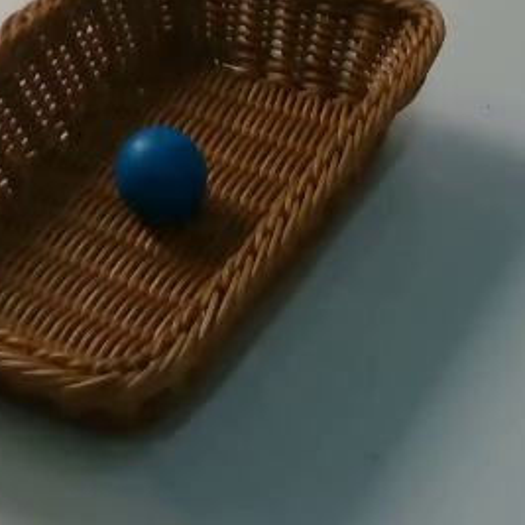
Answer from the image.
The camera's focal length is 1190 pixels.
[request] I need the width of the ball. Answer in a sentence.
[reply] The ball has a width of 4.3 centimetres.
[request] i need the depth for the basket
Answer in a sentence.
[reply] The estimated depth of the basket from the camera is 56.1 centimetres.
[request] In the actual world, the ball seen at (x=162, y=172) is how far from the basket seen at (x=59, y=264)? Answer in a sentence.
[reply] distance from the ball to the basket is roughly 6.5 centimetres
